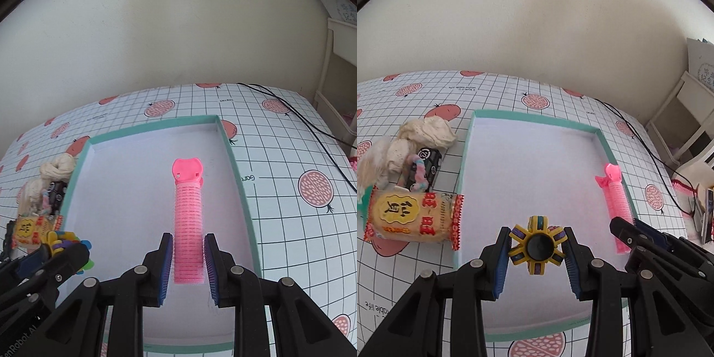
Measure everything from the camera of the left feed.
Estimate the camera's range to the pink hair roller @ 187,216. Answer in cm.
About 12.3 cm from the camera.
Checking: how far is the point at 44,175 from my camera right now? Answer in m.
About 0.217 m.
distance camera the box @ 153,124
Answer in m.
The camera is 0.261 m from the box @ 153,124.
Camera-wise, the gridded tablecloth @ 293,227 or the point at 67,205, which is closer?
The gridded tablecloth @ 293,227 is closer.
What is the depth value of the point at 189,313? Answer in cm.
The camera is 12.3 cm from the point at 189,313.
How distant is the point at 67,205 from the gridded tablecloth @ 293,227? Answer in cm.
It comes to 29.3 cm.
